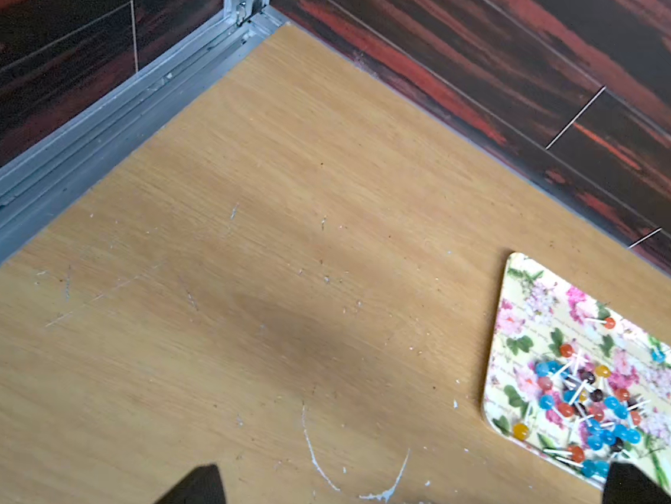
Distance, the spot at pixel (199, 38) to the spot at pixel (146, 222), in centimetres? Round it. Roughly 26 cm.
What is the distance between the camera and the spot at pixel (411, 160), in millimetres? Roughly 492 mm.
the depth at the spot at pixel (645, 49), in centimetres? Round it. Roughly 39 cm.
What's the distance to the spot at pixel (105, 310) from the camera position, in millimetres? Roughly 319 mm.
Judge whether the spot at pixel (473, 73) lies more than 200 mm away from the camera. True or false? True.
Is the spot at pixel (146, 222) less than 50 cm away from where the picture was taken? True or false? True.
